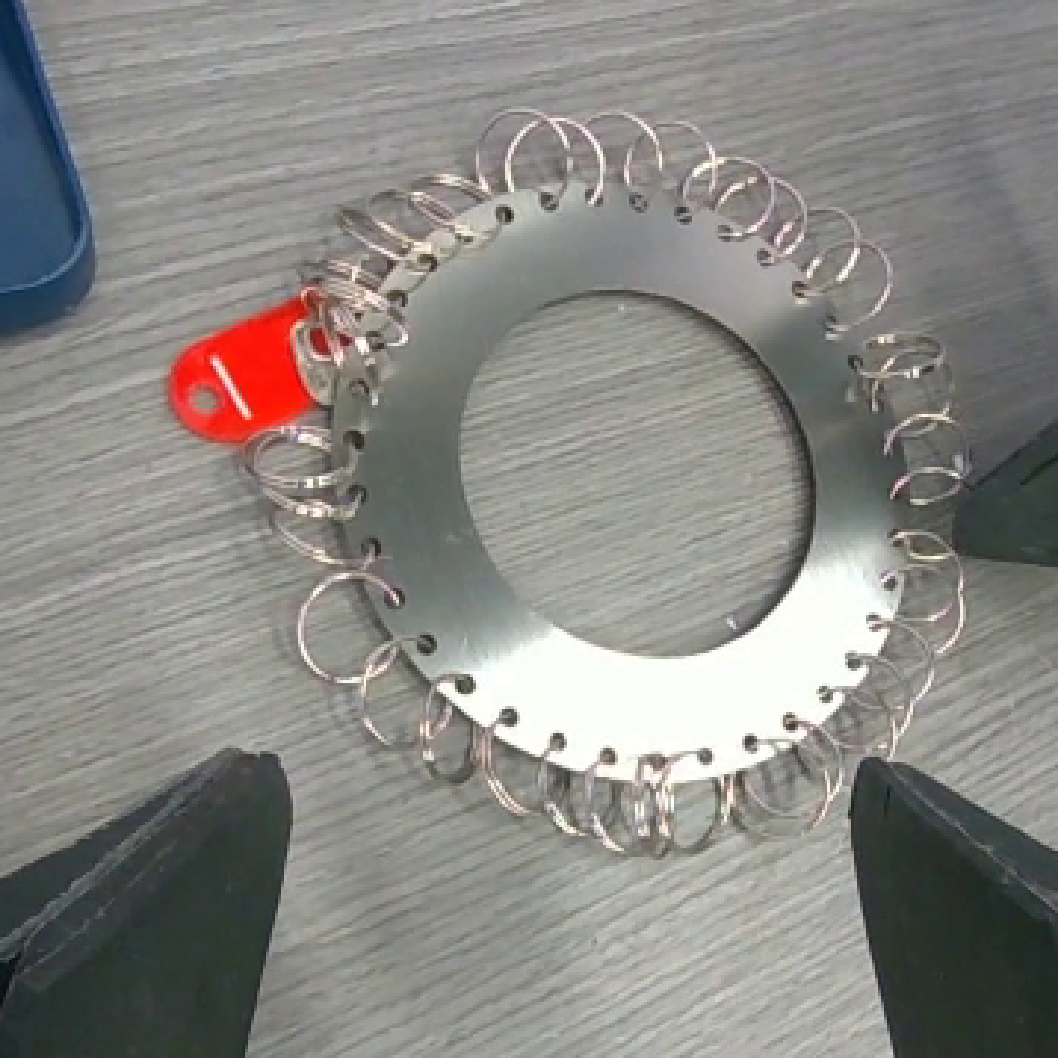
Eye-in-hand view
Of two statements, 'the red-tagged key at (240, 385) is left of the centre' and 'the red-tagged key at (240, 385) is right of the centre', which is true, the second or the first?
the first
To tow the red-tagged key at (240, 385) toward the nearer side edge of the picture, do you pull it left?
yes
